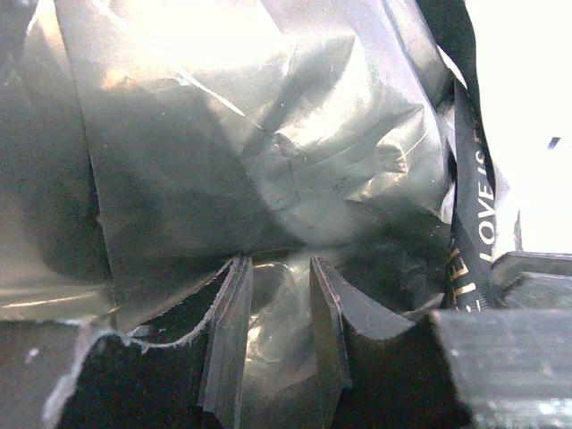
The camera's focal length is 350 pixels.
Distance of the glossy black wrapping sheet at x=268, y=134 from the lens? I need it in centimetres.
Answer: The depth is 11.7 cm.
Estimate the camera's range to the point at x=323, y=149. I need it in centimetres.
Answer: Approximately 12.5 cm.
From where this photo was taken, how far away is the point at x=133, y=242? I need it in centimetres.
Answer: 12.9 cm, roughly.
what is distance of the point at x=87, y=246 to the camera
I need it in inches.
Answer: It's roughly 4.9 in from the lens.
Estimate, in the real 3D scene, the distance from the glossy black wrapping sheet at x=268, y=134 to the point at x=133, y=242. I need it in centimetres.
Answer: Looks like 6.4 cm.
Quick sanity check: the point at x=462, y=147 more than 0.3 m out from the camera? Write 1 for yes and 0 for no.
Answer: 0
